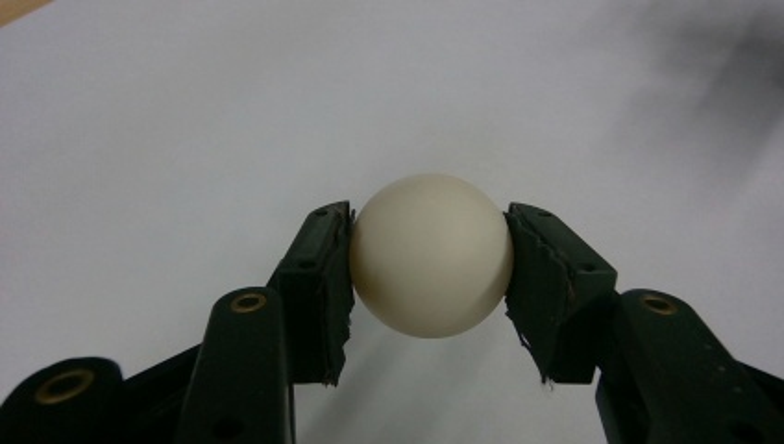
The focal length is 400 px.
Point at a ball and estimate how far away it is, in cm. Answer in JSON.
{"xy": [431, 239], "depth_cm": 7.5}
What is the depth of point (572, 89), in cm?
24.4
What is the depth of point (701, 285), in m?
0.186
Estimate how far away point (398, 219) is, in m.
0.078
